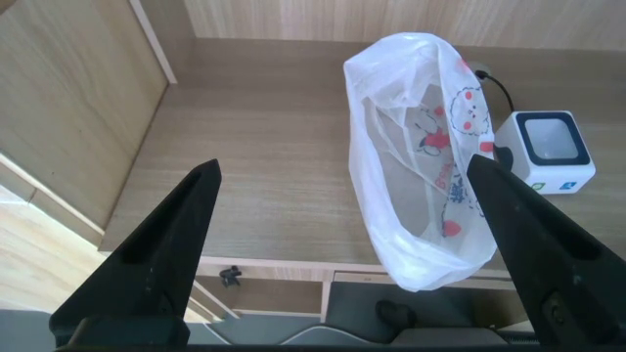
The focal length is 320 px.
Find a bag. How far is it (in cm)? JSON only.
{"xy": [421, 121], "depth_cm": 52.0}
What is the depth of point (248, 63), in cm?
60.5
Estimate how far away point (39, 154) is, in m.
0.326
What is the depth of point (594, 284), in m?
0.070
